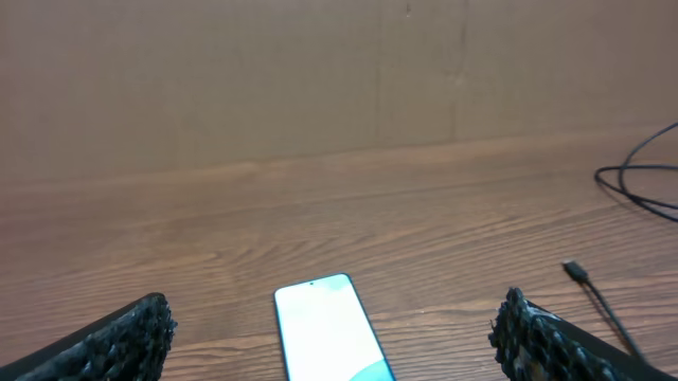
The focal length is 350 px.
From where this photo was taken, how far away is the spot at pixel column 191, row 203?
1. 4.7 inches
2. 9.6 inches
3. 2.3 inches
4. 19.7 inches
4.

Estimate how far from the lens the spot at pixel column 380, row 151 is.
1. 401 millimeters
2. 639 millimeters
2.

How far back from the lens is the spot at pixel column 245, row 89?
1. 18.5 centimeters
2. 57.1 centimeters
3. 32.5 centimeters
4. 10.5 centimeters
2.

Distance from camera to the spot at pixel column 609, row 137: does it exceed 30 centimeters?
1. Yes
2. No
1.

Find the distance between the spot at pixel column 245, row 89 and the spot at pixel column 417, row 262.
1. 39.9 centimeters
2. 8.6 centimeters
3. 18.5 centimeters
1.

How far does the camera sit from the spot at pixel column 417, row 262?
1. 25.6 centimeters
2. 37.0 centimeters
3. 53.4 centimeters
2.

